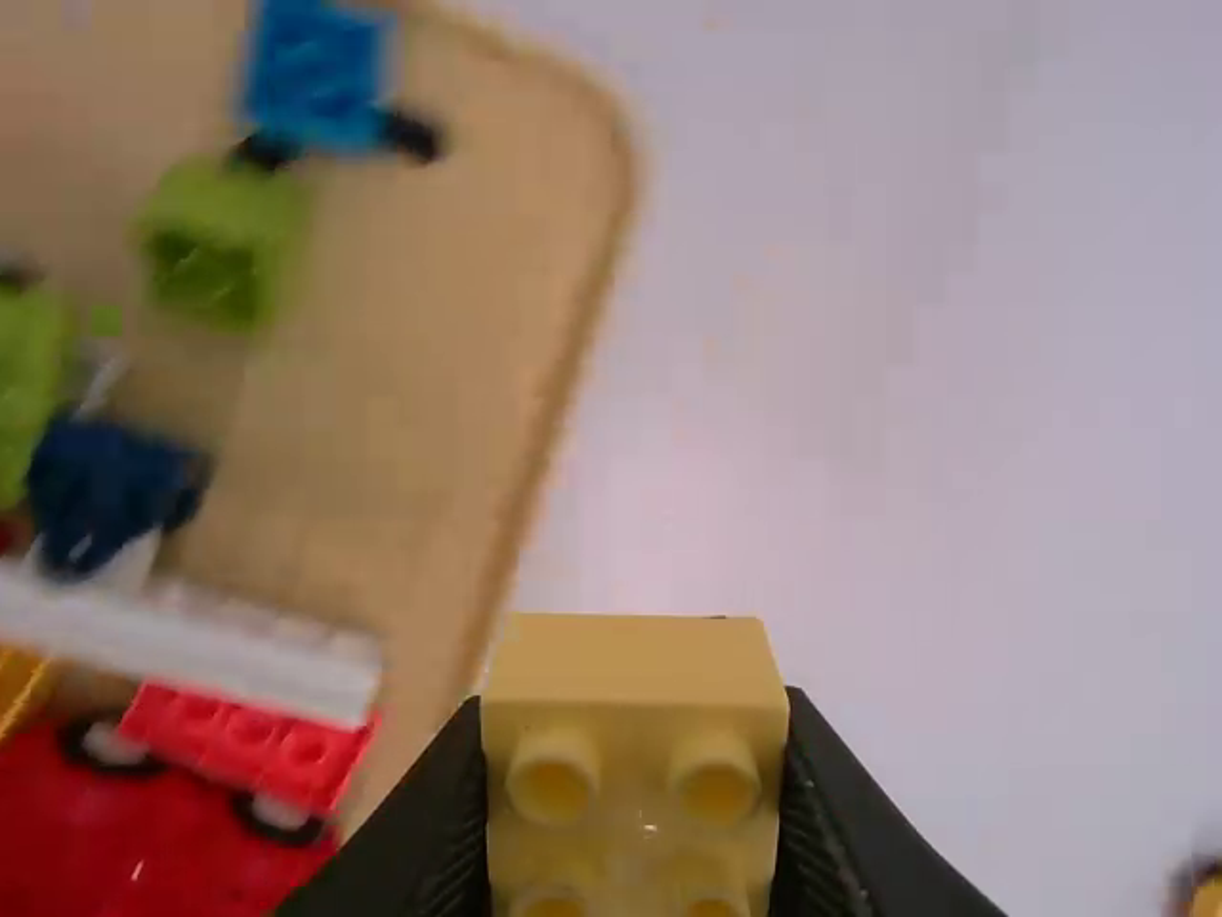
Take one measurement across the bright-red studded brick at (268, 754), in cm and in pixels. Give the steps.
Real span: about 6.4 cm
Opposite edges: (119, 728), (352, 769)
Span in the image = sqrt((352 - 119)^2 + (769 - 728)^2) = 237 px
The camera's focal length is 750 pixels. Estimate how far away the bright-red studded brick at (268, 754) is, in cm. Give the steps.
Depth = focal length * real span / span in the image = 750 * 6.4 / 237 = 20.3 cm
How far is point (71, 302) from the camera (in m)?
0.207
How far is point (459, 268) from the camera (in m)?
0.226
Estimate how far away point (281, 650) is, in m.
0.187
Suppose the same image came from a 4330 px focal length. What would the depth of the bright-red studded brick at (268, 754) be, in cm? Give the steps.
Depth = focal length * real span / span in the image = 4330 * 6.4 / 237 = 116.9 cm
